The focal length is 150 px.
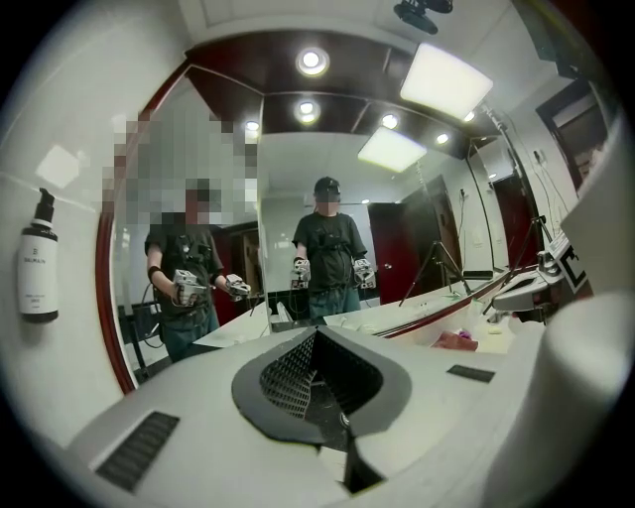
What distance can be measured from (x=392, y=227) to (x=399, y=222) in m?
0.159

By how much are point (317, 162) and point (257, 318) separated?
1528 mm

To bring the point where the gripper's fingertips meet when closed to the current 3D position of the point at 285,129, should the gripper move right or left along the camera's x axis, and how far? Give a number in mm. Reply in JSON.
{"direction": "left", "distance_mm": 184}

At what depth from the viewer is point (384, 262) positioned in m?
1.816

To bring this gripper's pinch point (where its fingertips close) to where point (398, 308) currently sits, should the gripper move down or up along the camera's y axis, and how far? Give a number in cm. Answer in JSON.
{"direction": "down", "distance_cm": 34.3}

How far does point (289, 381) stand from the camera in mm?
69

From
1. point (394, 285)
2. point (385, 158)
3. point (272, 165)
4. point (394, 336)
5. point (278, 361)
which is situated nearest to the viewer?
point (278, 361)

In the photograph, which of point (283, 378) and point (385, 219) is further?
point (385, 219)

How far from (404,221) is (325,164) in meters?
1.383

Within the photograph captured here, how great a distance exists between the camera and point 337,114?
2.216ft

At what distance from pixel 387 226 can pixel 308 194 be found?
3.854 ft

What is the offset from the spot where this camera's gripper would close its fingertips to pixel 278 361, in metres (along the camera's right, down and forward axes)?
(-0.026, 0.003, -0.045)

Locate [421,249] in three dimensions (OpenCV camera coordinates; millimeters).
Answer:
(1531, -22, 1889)

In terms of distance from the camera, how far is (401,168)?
963mm

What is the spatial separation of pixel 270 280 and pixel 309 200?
118.9 centimetres

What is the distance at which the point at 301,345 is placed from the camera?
3.28 inches

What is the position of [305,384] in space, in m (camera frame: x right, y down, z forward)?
(-0.006, 0.090, 0.081)

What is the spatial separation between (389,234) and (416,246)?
0.484 m

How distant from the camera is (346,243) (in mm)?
1062

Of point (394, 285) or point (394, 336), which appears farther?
point (394, 285)

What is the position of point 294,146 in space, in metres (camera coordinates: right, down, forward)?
(-0.173, -0.898, 1.125)

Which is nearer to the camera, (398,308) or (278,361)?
(278,361)

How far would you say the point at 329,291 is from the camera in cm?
102.8

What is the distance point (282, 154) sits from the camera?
1.203 metres

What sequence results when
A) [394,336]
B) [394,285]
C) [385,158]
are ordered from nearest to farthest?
[394,336] < [385,158] < [394,285]

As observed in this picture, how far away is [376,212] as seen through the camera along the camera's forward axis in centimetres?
191.7

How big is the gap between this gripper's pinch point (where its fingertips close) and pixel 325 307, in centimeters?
97.4
